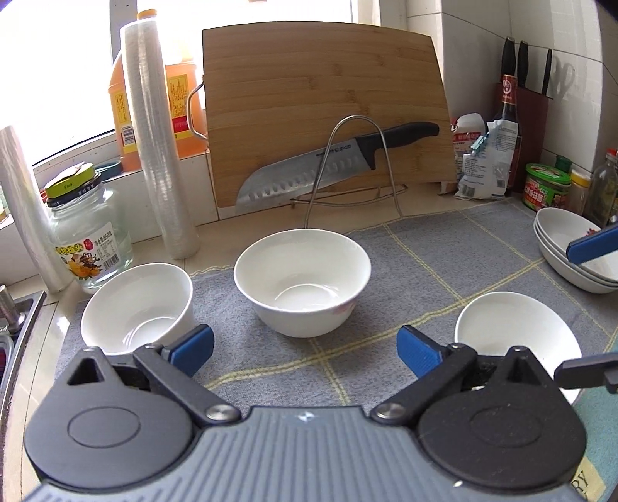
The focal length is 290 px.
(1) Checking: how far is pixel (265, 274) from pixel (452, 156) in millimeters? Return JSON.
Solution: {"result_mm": 340}
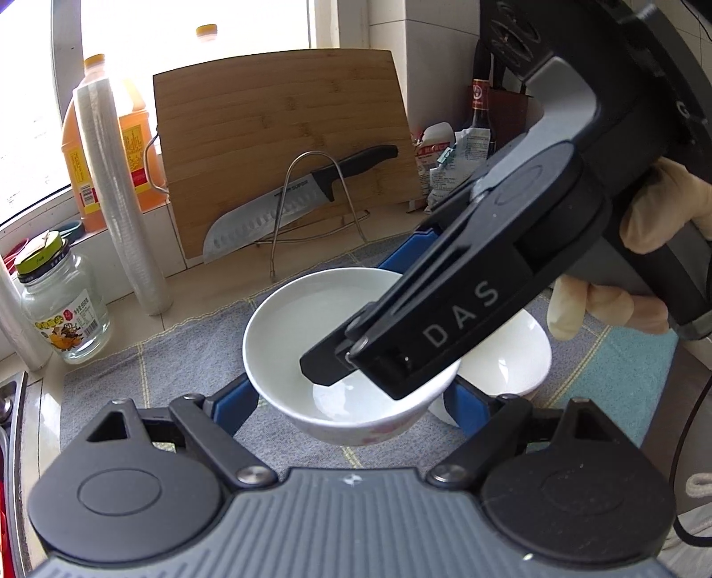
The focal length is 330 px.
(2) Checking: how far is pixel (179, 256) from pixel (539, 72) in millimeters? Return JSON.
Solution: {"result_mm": 484}
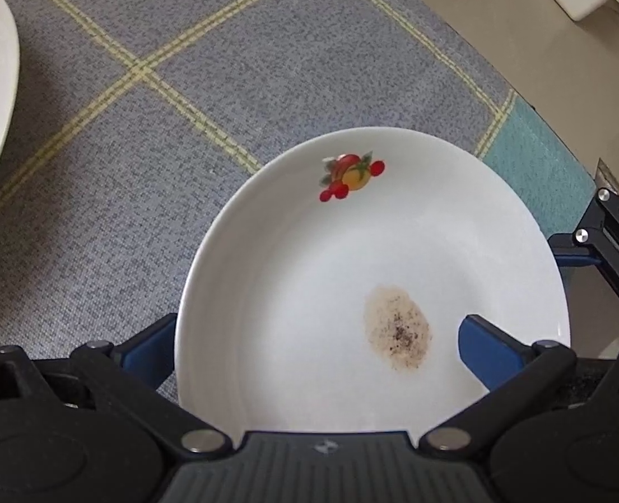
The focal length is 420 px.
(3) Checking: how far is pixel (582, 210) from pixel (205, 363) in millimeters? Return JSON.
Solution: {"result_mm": 264}
